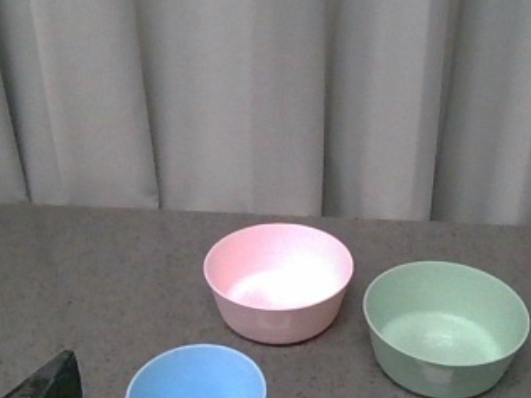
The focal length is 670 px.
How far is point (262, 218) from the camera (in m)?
0.69
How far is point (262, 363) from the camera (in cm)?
50.3
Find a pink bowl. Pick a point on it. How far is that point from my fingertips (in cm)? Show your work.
Where the fingertips would meet: at (340, 369), depth ≈ 10.0 cm
Pink bowl: at (277, 277), depth ≈ 58.7 cm
Forward = object depth − fingertip depth = 58.7 − 10.0 = 48.7 cm
Right of the fingertips ≈ -1.7 cm
Down from the fingertips ≈ 2.9 cm
Straight-line distance = √(forward² + right² + down²) = √(48.7² + (-1.7)² + 2.9²) = 48.8 cm
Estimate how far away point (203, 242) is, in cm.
64.9
